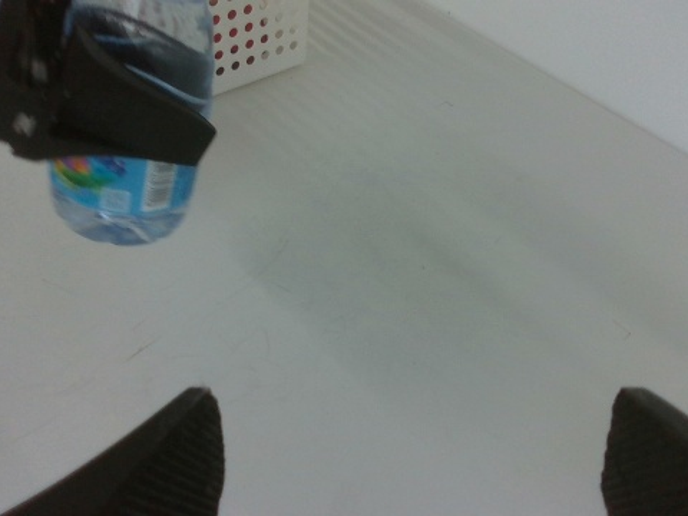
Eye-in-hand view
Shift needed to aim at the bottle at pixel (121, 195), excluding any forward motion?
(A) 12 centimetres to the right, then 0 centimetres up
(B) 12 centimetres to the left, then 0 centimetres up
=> B
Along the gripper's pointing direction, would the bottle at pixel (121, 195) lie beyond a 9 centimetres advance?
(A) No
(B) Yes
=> B
